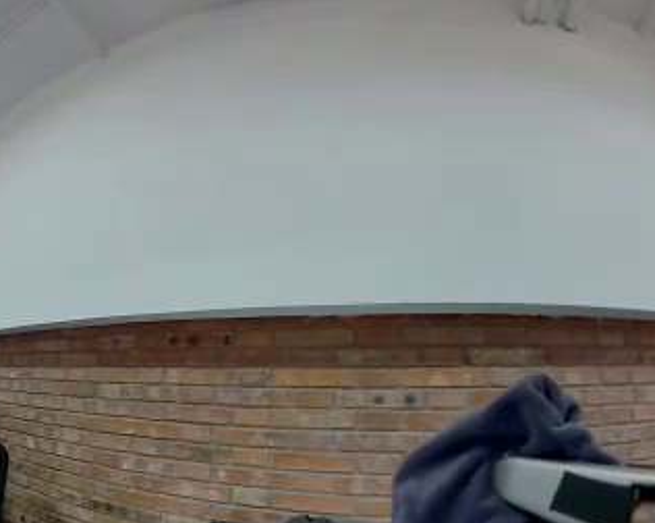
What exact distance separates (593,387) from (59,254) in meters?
1.87

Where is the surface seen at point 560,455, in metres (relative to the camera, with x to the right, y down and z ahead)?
(0.118, 0.085, 0.114)

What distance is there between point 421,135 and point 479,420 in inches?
37.47

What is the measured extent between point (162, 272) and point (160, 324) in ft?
0.70

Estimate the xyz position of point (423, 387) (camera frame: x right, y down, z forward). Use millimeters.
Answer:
(268, 327, 783)

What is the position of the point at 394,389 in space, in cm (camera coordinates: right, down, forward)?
(18.8, 33.6, 78.9)

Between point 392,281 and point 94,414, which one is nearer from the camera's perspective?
point 392,281

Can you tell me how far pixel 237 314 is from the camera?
2.711 feet

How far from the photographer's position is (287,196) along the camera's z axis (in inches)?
35.90

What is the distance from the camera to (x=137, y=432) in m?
0.81

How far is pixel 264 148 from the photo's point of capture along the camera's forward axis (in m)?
1.00

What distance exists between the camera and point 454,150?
36.12 inches

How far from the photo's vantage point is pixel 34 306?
91.8 centimetres

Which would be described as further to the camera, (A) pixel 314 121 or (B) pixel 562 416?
(A) pixel 314 121

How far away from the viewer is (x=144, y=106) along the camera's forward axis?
1241 mm

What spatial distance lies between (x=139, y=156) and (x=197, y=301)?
0.69m

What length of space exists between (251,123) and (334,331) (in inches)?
29.26

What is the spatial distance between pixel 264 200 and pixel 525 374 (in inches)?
35.04

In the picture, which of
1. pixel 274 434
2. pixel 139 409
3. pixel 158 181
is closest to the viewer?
pixel 274 434

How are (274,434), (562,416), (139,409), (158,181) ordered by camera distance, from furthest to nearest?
(158,181)
(139,409)
(274,434)
(562,416)

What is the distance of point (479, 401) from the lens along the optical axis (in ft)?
2.46

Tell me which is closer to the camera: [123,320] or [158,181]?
[123,320]

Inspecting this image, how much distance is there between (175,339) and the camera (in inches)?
36.70
